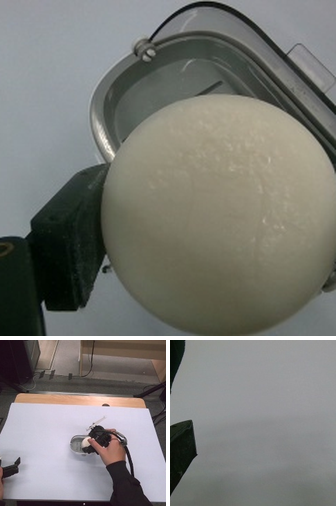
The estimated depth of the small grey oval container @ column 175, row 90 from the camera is 160 millimetres.
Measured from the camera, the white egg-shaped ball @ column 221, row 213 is 73 millimetres away.
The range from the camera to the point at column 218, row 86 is 157 millimetres.
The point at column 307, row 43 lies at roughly 170 millimetres from the camera.
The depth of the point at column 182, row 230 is 74 millimetres.
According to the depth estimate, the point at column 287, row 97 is 149 millimetres from the camera.
